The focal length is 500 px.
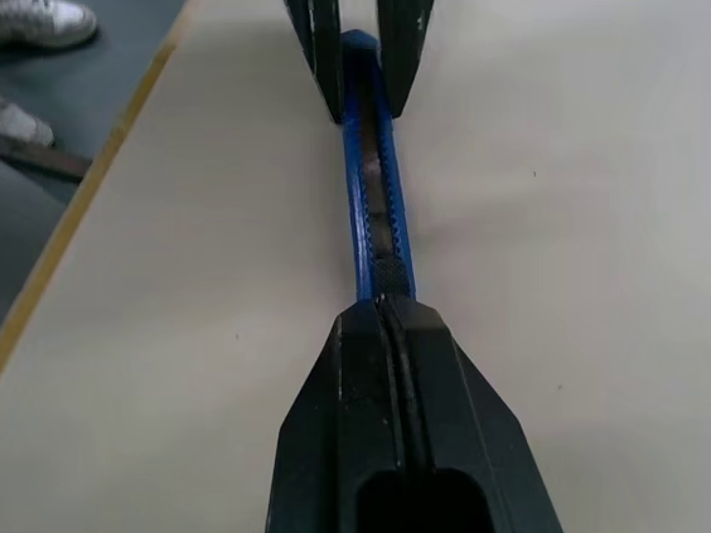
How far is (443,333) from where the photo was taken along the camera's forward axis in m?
0.07

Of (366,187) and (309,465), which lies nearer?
(309,465)

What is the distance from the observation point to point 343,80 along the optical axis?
0.14 meters

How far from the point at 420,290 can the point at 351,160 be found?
38 millimetres

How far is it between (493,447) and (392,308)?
0.03 meters

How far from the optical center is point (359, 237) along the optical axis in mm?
113

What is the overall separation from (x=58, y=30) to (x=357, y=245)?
3.815ft

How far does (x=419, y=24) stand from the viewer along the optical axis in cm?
12.6

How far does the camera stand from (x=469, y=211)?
0.452 feet

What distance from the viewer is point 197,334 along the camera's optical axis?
121 millimetres

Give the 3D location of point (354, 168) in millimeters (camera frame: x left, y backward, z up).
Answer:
(0, -125, 25)

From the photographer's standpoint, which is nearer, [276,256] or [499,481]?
[499,481]

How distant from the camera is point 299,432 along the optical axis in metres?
0.06

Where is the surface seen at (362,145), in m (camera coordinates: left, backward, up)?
(-0.002, -0.130, 0.031)

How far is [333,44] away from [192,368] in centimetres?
8.6

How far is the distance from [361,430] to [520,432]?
21 mm

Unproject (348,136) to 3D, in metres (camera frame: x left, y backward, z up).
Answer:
(0.002, -0.131, 0.034)

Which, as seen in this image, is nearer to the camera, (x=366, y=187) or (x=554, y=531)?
(x=554, y=531)

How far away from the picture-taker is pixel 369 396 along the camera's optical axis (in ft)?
0.21

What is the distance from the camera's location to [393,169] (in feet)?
0.41
